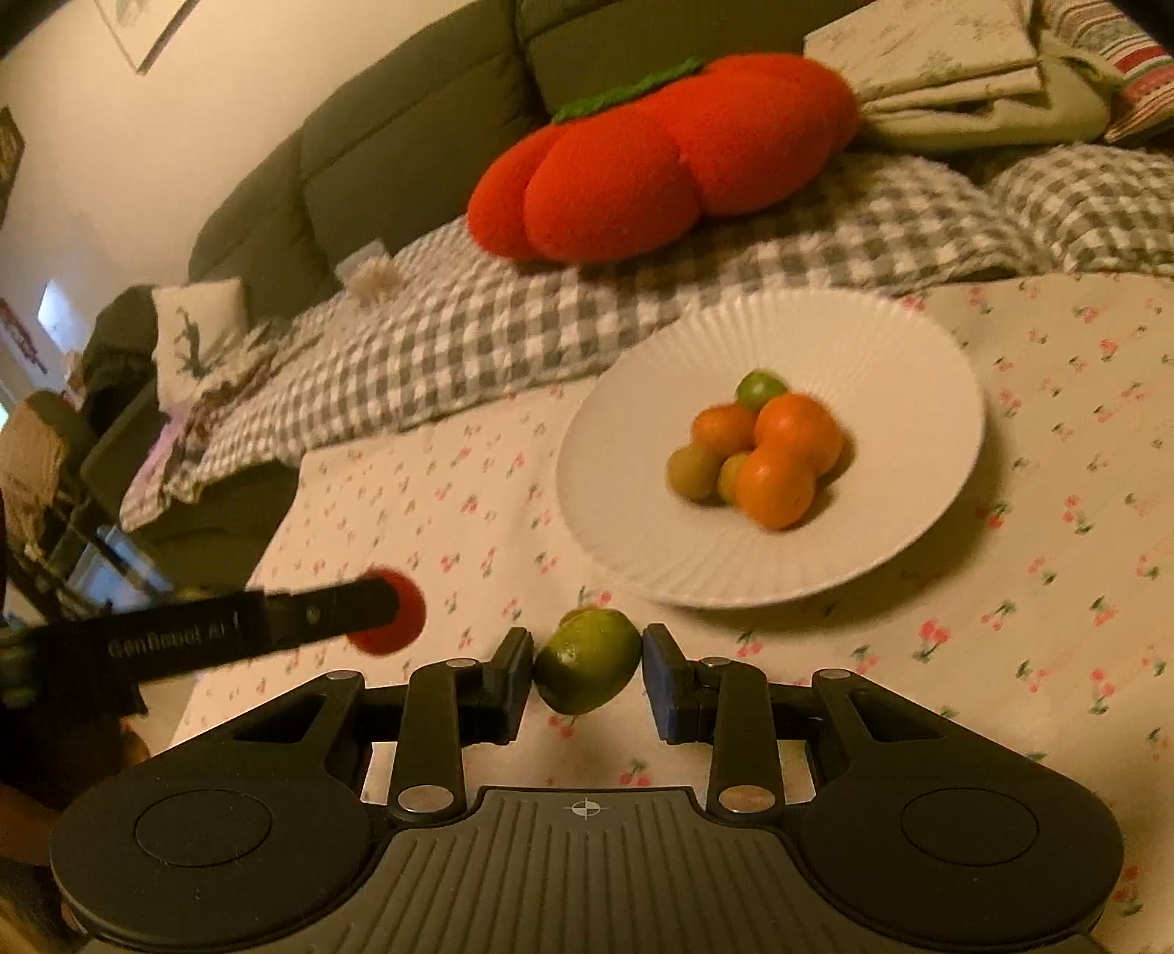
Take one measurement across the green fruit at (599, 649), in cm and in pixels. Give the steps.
Actual size ~ 2.9 cm
Endpoints: (546, 703), (629, 620)
Size in the image = sqrt((629 - 546)**2 + (703 - 620)**2) = 117 px
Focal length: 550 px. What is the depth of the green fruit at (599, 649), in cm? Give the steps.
Distance = focal length * actual size / size in the image = 550 * 2.9 / 117 = 13.6 cm
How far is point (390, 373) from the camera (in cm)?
48.1
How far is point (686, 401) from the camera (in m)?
0.308
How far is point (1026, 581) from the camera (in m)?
0.167
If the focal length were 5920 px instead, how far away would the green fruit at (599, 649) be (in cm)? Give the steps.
Distance = focal length * actual size / size in the image = 5920 * 2.9 / 117 = 146.7 cm
